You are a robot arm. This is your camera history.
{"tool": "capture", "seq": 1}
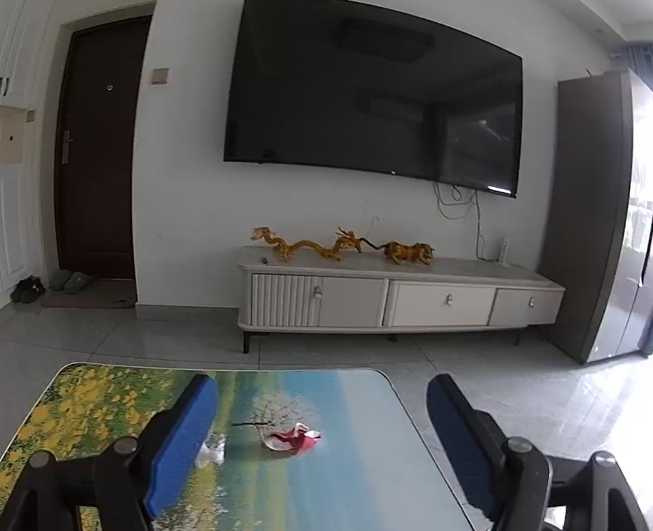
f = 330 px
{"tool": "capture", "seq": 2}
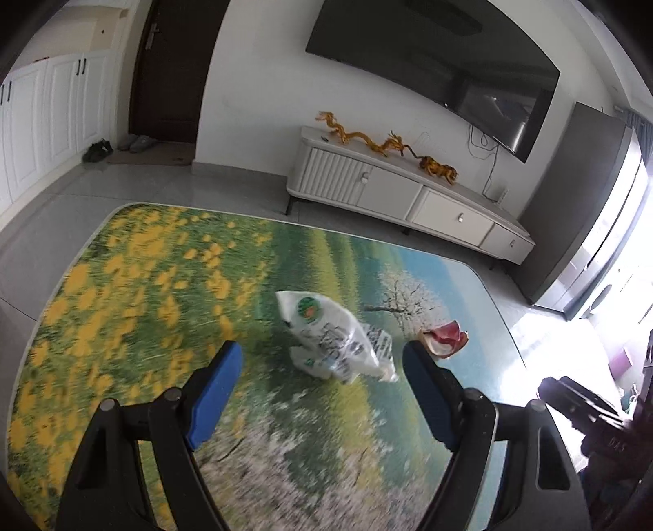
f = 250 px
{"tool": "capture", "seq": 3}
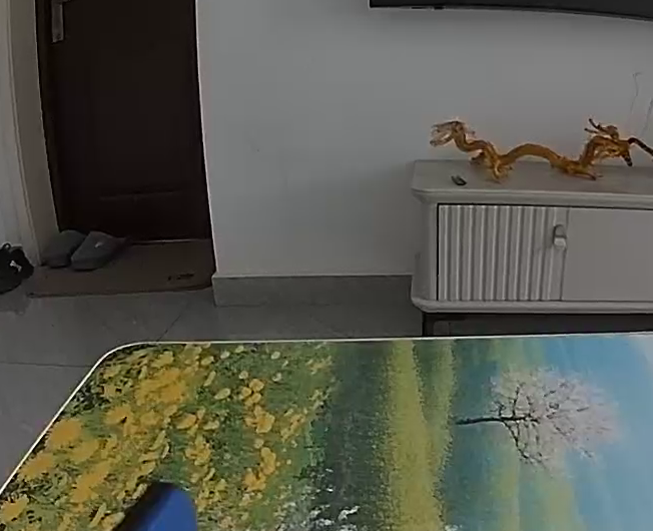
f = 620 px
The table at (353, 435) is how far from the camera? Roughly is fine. 0.4 metres
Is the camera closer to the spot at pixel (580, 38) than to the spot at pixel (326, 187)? yes
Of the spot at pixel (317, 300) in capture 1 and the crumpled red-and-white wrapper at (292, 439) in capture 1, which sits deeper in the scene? the spot at pixel (317, 300) in capture 1
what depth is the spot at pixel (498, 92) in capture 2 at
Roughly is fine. 0.9 metres
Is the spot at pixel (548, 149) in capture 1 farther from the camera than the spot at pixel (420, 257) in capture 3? yes
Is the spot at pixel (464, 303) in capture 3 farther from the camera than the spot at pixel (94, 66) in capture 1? no
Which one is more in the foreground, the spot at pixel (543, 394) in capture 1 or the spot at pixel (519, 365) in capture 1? the spot at pixel (543, 394) in capture 1
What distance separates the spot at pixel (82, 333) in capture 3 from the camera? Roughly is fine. 1.8 metres
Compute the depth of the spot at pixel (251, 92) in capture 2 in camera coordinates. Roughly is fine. 1.0 metres
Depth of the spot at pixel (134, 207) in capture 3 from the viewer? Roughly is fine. 2.5 metres
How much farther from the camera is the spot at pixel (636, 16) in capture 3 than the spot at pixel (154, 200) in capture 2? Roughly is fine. 0.3 metres
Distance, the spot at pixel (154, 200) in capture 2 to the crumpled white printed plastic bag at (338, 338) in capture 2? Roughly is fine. 1.3 metres
